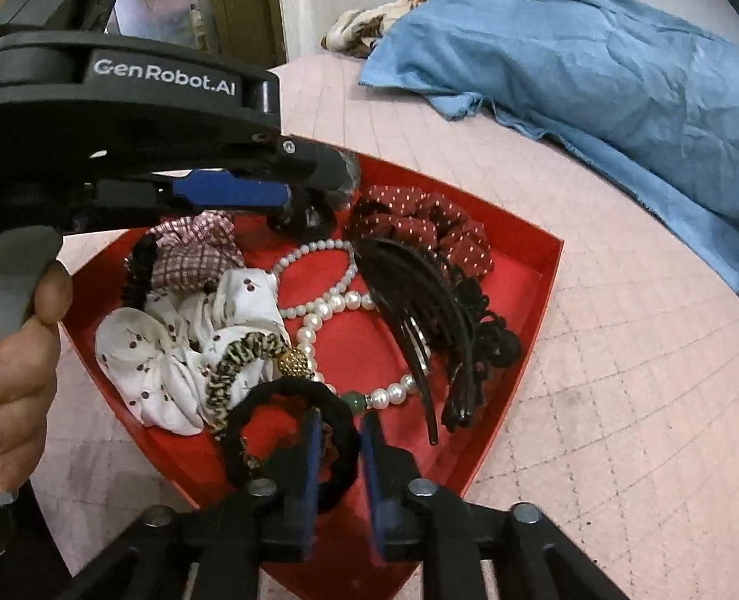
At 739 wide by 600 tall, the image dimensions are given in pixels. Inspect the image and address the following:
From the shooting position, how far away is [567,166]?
0.356 m

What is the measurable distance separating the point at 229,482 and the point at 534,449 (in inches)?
5.65

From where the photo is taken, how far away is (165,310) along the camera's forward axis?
140 millimetres

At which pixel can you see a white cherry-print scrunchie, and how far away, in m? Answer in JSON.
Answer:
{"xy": [164, 359], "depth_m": 0.129}

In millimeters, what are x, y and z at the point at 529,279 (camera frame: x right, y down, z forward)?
(109, -16, 213)

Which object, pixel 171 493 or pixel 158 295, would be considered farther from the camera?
pixel 158 295

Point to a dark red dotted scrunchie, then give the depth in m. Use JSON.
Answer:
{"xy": [426, 226], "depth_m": 0.188}

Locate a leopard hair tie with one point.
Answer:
(239, 360)

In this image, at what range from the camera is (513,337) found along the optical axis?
0.463ft

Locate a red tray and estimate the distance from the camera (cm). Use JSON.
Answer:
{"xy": [520, 304], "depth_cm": 19.9}

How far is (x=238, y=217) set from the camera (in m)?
0.211

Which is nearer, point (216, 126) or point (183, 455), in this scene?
point (216, 126)

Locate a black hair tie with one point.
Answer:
[287, 437]

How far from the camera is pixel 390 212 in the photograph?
7.94 inches

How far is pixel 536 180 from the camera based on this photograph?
1.037 ft

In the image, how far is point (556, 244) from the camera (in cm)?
19.8

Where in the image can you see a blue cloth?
(621, 75)

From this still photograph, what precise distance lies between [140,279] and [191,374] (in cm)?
6.3

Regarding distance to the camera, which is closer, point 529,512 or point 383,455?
point 529,512

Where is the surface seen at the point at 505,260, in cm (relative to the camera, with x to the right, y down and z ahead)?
(9.4, -2.9, 22.2)

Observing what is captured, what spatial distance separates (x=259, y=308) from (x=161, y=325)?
4.9 centimetres

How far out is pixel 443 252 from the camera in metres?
0.189

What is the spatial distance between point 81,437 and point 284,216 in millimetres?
175
